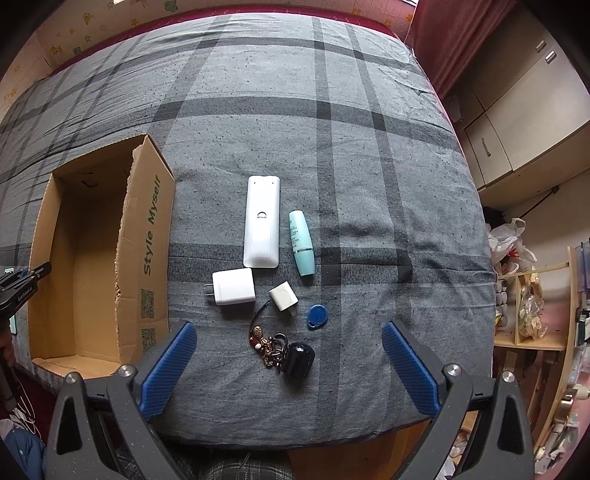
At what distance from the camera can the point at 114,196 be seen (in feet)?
0.945

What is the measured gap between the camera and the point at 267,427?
24.8 cm

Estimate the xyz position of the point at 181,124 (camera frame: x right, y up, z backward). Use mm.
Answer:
(-198, 237, -326)

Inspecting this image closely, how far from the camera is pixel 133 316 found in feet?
0.585

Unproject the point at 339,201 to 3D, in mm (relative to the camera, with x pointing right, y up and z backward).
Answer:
(71, 82, -326)

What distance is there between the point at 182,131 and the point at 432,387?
44.7cm

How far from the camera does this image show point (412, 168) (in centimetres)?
35.8

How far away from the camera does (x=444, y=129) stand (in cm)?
38.9

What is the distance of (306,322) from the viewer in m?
0.287

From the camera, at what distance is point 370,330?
11.38 inches

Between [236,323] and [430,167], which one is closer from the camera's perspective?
[236,323]

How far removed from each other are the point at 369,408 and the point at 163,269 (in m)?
0.347

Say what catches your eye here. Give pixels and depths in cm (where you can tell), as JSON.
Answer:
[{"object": "blue key fob", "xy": [316, 316], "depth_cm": 28.6}, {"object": "small white adapter", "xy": [283, 295], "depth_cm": 27.2}, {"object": "cluttered shelf", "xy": [535, 307]}, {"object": "teal tube", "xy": [301, 244], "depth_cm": 29.0}, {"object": "white remote", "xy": [261, 222], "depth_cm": 29.5}, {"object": "white charger", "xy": [233, 286], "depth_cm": 26.8}]

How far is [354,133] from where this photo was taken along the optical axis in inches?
14.14

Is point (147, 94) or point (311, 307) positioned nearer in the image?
point (311, 307)

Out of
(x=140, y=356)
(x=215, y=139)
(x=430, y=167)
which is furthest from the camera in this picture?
(x=430, y=167)

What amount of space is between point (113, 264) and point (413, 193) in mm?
504

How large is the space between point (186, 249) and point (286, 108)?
0.301 m
